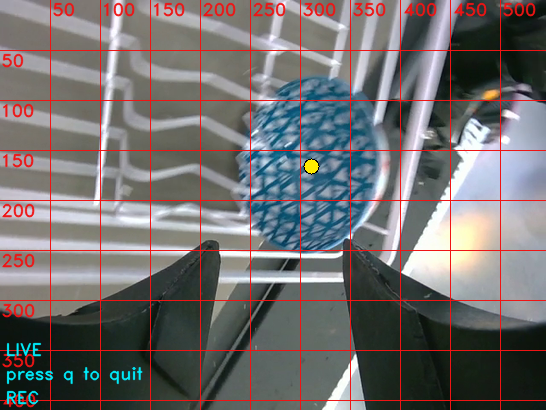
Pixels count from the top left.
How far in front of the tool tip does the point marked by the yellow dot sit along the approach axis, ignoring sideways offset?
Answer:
7.9 cm
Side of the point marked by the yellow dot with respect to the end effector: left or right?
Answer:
Right
